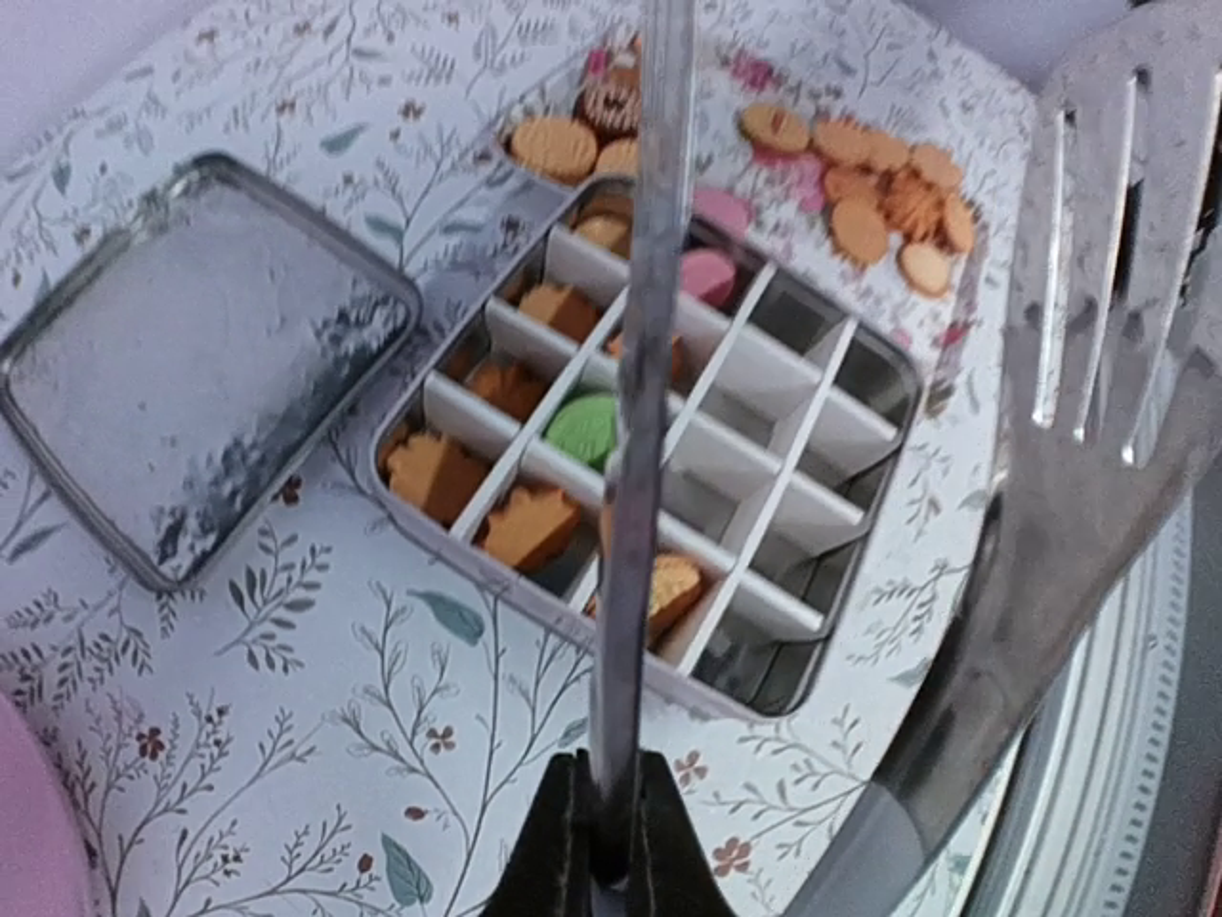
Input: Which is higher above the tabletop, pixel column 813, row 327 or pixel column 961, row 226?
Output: Pixel column 813, row 327.
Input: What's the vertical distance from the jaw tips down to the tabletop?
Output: 6 inches.
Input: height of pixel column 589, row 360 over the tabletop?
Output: 2 inches.
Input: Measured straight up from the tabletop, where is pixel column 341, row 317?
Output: 0 inches.
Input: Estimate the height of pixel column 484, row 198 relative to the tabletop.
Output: 0 inches.
